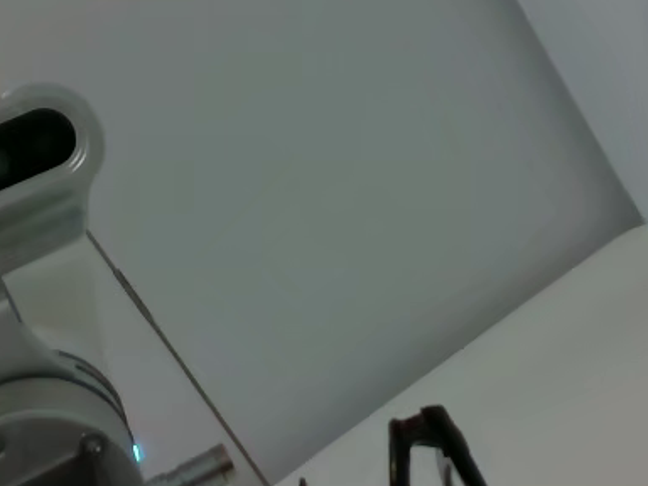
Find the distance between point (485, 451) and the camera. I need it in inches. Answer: Around 24.6 inches
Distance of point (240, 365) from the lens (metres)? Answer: Around 0.698 metres
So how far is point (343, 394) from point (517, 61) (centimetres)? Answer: Around 26.0 centimetres
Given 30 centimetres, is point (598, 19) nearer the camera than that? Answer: No
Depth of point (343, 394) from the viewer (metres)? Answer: Around 0.718 metres
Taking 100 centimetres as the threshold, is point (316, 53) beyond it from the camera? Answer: No
